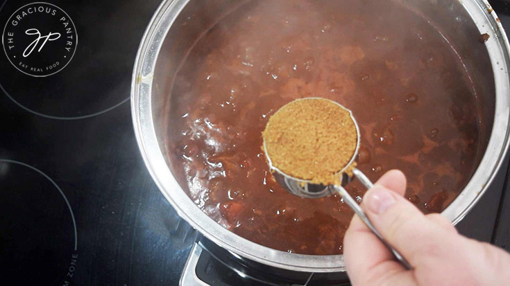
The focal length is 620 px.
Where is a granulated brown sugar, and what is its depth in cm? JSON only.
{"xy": [311, 140], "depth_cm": 40.3}
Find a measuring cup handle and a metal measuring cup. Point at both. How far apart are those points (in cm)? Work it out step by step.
Measuring cup handle: pixel (364, 216), depth: about 36.0 cm
Metal measuring cup: pixel (333, 189), depth: about 40.1 cm
Offset in the image plane: about 1.8 cm
Depth offset = 40.1 - 36.0 = 4.1 cm
Distance = sqrt(offset in the image plane^2 + depth offset^2) = sqrt(1.8^2 + 4.1^2) = 4.5 cm
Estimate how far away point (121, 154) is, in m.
0.52
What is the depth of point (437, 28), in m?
0.53
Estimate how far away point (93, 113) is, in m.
0.52
